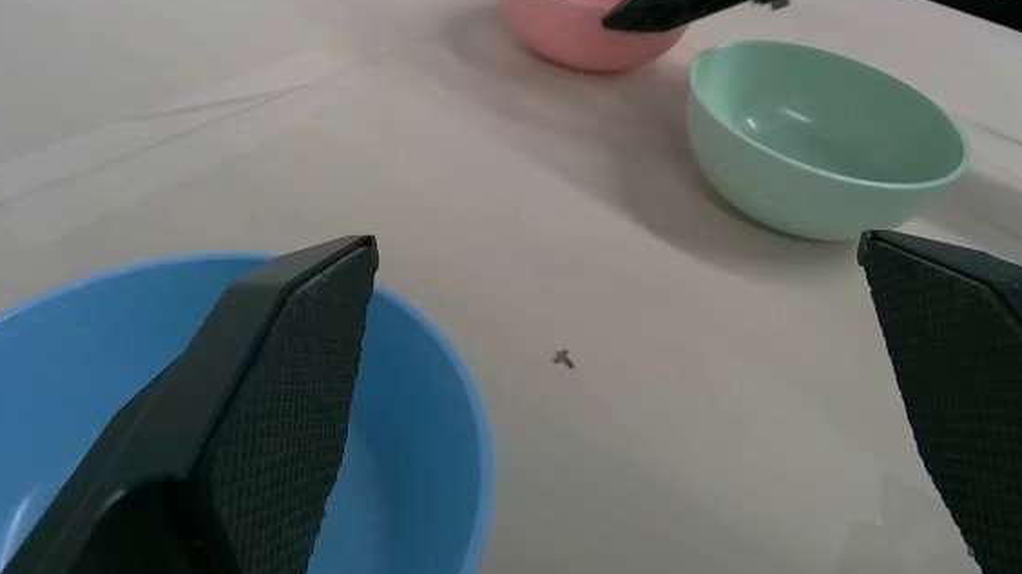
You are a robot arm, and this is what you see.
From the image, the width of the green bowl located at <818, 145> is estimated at 11.0 cm.
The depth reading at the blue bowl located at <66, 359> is 19.1 cm.
